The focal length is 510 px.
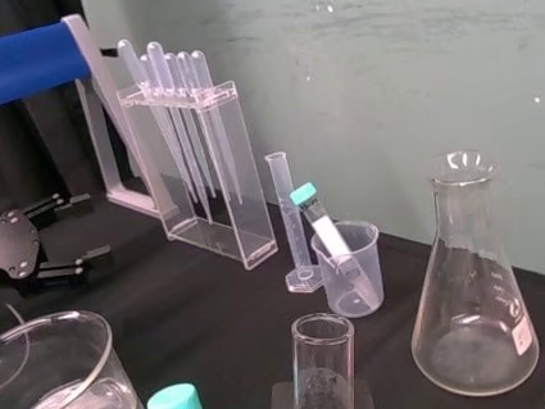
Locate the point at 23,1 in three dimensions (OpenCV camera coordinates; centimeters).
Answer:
(-42.4, -34.6, 88.2)

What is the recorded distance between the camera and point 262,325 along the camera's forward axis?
0.449 metres

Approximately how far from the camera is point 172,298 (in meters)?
0.523

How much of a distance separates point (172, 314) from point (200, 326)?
0.043 meters

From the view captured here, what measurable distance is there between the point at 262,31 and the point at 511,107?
0.484 meters

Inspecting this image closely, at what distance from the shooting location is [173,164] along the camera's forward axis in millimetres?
631

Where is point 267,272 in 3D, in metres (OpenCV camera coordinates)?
(-0.005, 0.071, 0.524)

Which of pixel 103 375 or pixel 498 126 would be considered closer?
pixel 103 375

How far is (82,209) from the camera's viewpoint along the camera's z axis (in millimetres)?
486

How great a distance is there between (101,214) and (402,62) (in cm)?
50.6

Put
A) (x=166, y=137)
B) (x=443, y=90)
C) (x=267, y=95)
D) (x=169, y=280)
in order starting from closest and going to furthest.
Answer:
(x=169, y=280) → (x=166, y=137) → (x=443, y=90) → (x=267, y=95)

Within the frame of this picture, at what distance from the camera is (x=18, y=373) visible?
0.294 metres

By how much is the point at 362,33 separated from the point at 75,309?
56.4cm

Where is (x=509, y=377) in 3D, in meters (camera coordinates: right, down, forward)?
(0.154, 0.112, 0.317)

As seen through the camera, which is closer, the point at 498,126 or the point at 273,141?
the point at 498,126

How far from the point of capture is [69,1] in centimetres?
114.4

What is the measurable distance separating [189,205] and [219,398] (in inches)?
12.57

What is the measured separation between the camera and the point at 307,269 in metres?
0.489

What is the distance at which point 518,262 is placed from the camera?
2.448ft

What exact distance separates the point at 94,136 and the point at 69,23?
0.544 ft

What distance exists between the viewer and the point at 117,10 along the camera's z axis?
1.320 meters

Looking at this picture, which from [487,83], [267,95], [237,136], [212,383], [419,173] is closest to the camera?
[212,383]

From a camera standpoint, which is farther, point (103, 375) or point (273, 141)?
point (273, 141)
